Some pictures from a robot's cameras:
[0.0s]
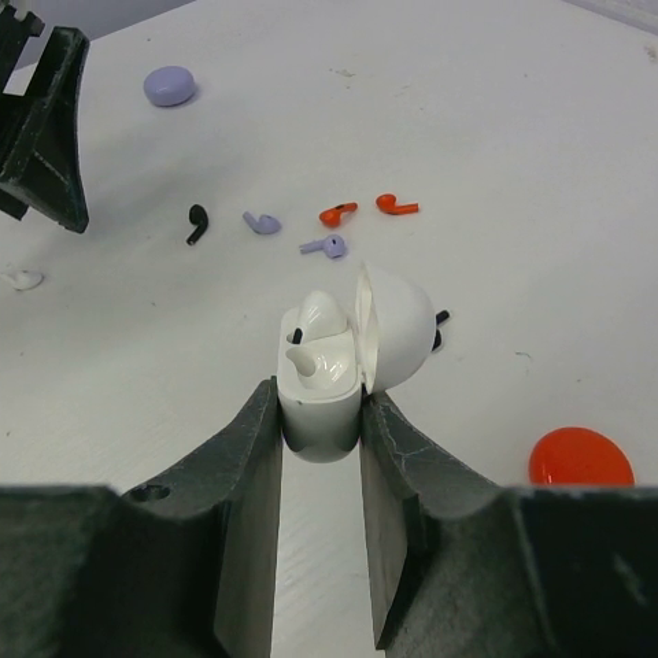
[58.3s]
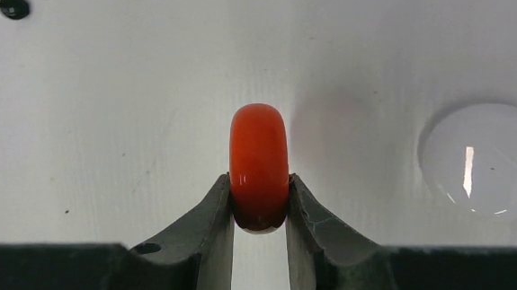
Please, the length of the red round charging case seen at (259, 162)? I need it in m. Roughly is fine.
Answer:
0.05
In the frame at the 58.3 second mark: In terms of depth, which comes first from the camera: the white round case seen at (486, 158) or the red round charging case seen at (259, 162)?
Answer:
red round charging case
